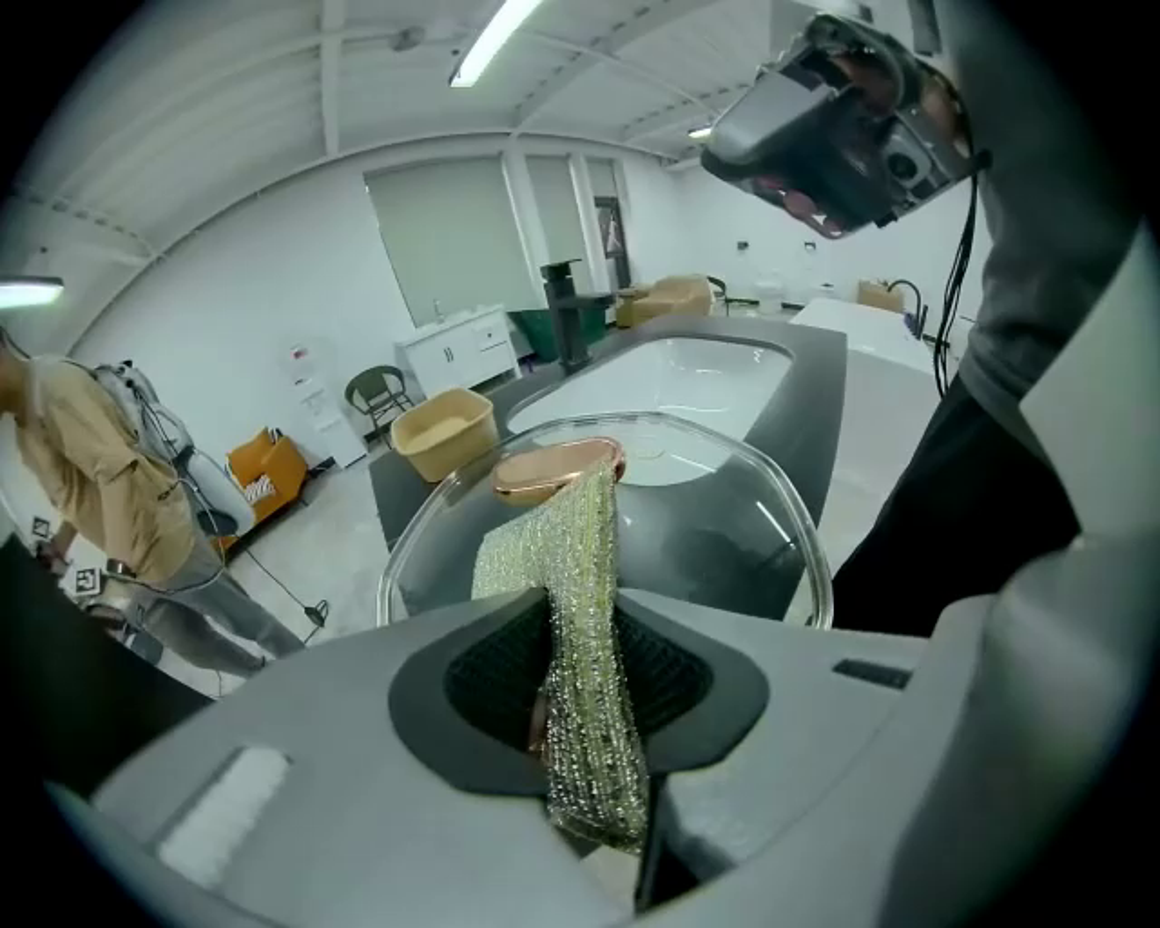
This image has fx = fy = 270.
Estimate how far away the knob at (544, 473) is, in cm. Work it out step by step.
Actual span: about 7.2 cm
Endpoints: (493, 488), (624, 452)
Apparent span = sqrt((624 - 493)^2 + (488 - 452)^2) = 136 px
Depth = focal length * actual span / apparent span = 270 * 7.2 / 136 = 14.3 cm
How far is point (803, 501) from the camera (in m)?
0.165
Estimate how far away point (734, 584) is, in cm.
14.3
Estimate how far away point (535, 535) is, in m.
0.111
